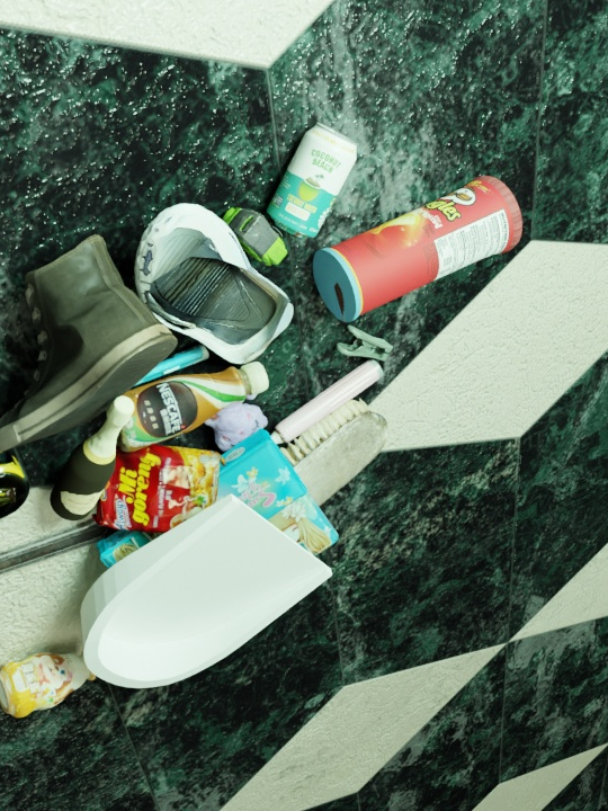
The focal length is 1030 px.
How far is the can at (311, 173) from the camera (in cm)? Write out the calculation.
Opposite edges: (338, 132), (287, 232)
True size parallel to the image plane ≈ 10.8 cm
Apparent size = sqrt((338 - 287)^2 + (232 - 132)^2) = 112 px
Distance = focal length * true size / apparent size = 1030 * 10.8 / 112 = 99.3 cm
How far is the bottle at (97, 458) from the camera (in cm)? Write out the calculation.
Opposite edges: (128, 396), (63, 518)
True size parallel to the image plane ≈ 13.3 cm
Apparent size = sqrt((128 - 63)^2 + (518 - 396)^2) = 138 px
Distance = focal length * true size / apparent size = 1030 * 13.3 / 138 = 99.3 cm
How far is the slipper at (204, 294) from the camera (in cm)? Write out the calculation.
Opposite edges: (150, 221), (262, 354)
True size parallel to the image plane ≈ 16.6 cm
Apparent size = sqrt((262 - 150)^2 + (354 - 221)^2) = 174 px
Distance = focal length * true size / apparent size = 1030 * 16.6 / 174 = 98.3 cm
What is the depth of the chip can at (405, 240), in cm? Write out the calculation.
Opposite edges: (319, 292), (518, 203)
True size parallel to the image plane ≈ 23.2 cm
Apparent size = sqrt((518 - 319)^2 + (292 - 203)^2) = 218 px
Distance = focal length * true size / apparent size = 1030 * 23.2 / 218 = 109.6 cm
